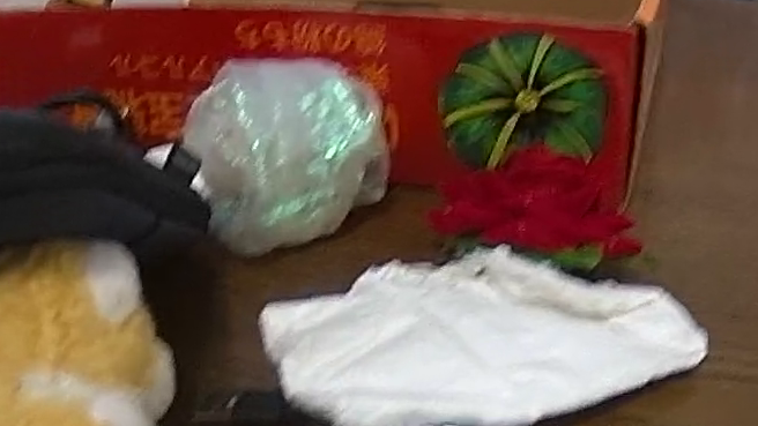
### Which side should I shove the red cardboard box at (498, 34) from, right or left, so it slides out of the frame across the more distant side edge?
Right

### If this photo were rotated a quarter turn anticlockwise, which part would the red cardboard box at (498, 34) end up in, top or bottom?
Top

